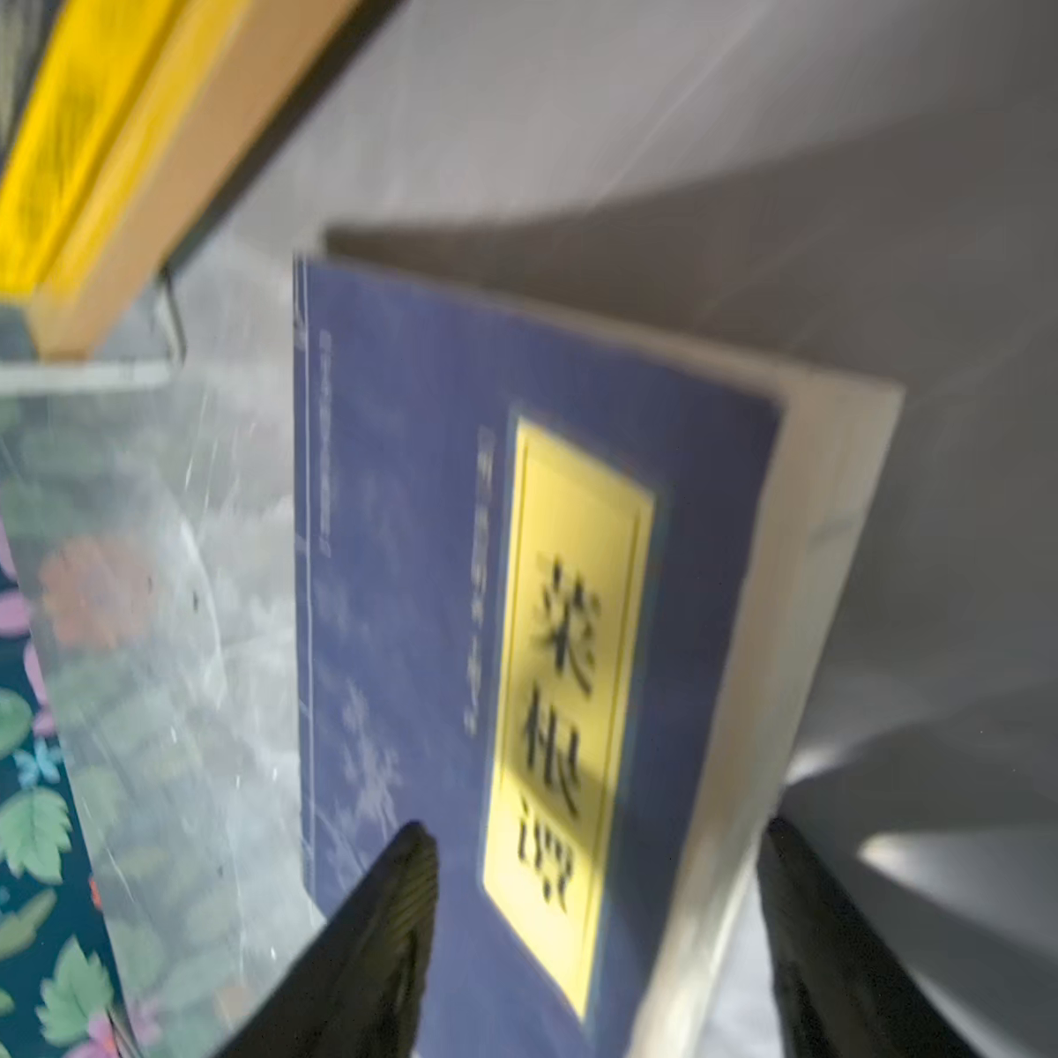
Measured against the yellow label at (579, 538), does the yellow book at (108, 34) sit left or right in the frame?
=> left
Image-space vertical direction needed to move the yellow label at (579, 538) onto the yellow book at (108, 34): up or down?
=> up
